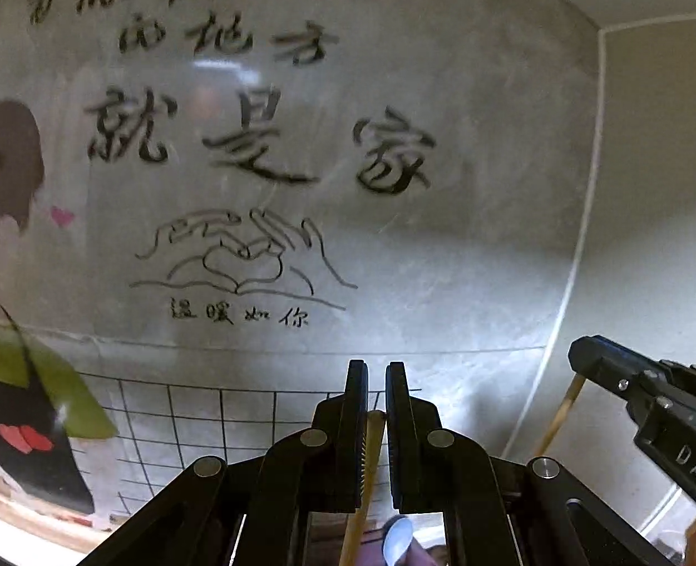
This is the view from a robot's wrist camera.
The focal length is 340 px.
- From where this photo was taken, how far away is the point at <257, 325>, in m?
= 0.222
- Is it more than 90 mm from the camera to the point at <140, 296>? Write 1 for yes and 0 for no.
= 1
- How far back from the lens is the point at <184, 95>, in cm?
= 16.5
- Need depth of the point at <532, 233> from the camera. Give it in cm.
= 25.6
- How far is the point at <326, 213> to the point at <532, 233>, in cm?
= 17.3
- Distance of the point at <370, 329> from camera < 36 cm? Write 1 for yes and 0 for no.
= 1
